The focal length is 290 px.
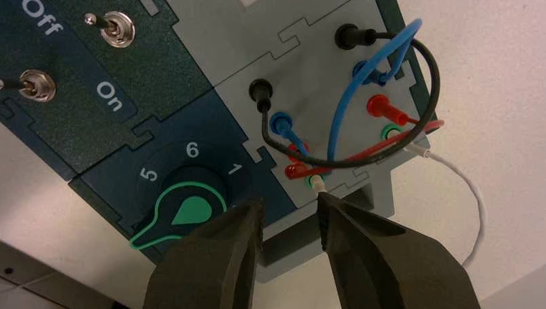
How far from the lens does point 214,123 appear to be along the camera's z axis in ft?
0.561

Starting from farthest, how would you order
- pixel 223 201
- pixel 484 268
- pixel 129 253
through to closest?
pixel 484 268 → pixel 129 253 → pixel 223 201

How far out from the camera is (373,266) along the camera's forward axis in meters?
0.079

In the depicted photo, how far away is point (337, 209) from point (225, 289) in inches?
2.22

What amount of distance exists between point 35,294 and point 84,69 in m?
0.440

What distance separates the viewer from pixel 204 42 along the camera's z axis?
152mm

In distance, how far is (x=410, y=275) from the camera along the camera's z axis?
0.070m

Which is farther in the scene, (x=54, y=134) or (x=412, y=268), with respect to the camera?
(x=54, y=134)

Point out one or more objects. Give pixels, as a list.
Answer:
- red wire (375, 150)

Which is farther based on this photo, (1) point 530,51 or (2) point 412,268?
(1) point 530,51

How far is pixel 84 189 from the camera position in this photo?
178 mm

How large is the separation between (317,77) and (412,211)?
0.776 feet

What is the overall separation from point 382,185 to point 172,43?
0.523ft

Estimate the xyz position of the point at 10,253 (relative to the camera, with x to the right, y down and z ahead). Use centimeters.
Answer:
(-35.8, 13.5, 39.2)

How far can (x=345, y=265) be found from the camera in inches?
4.37

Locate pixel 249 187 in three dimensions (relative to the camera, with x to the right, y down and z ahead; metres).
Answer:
(-0.015, 0.021, 0.191)

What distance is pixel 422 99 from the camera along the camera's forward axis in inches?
7.04

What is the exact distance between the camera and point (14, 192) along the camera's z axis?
0.267m
